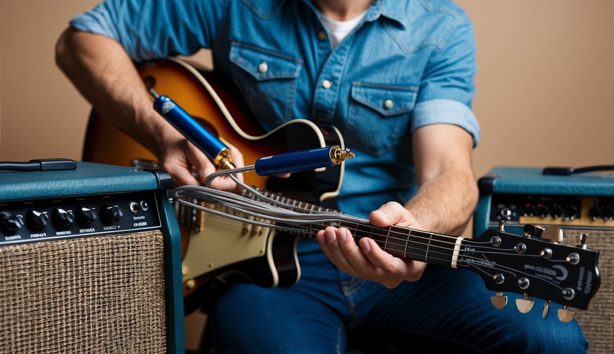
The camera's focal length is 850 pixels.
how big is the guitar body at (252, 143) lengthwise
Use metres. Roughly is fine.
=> 0.46 m
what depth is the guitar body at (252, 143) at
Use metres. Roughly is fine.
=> 1.51 m
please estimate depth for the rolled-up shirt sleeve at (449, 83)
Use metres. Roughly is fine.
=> 1.55 m
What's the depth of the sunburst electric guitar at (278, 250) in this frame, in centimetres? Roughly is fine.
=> 144 cm
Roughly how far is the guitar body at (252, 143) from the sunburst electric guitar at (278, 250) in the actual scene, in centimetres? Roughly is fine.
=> 21 cm
